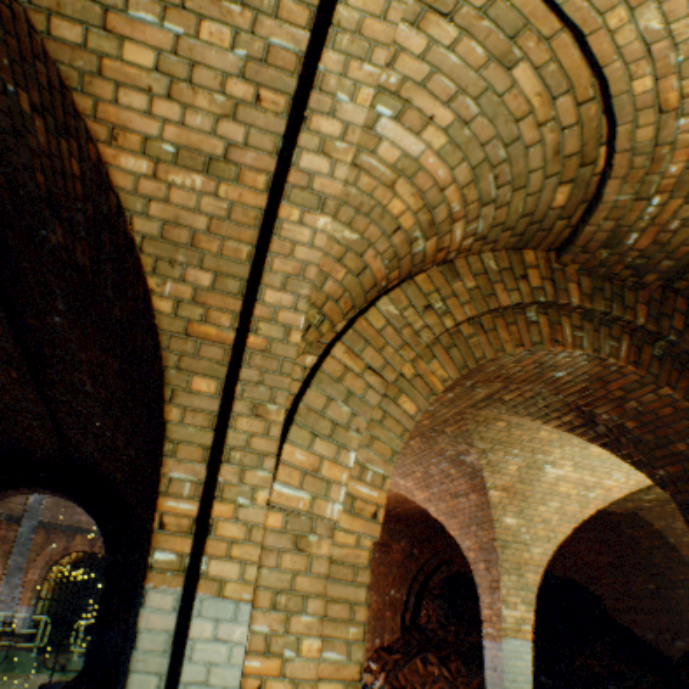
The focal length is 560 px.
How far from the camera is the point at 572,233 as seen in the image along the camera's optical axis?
3932mm

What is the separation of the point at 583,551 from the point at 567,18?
12.1m

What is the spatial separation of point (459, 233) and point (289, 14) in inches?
62.4

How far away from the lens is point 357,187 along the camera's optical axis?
3.08 m

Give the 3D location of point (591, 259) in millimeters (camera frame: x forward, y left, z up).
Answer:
(4031, -1695, 563)

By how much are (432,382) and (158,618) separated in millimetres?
2053

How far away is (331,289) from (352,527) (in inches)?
52.6

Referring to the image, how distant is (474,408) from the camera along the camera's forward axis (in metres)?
6.72

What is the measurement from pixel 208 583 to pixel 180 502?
468 mm

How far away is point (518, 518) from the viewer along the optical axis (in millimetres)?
8015

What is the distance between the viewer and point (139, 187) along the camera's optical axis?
2844 millimetres

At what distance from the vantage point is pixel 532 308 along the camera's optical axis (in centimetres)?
405

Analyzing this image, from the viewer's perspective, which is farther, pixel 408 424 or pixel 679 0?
pixel 408 424

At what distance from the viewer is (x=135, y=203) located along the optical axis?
9.38 ft

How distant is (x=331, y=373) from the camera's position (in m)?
3.12

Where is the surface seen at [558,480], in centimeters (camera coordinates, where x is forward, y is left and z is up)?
(790, -299, -194)

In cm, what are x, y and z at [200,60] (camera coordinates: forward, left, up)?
(268, 68, 130)

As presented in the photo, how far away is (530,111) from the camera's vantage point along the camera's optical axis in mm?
3071

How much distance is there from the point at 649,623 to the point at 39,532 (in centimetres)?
2304

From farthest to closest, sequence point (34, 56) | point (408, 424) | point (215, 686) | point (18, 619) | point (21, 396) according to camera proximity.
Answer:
1. point (18, 619)
2. point (21, 396)
3. point (408, 424)
4. point (34, 56)
5. point (215, 686)

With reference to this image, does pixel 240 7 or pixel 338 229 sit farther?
pixel 338 229

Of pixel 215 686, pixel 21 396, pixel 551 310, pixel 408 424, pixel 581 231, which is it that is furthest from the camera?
pixel 21 396

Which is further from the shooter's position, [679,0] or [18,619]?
[18,619]
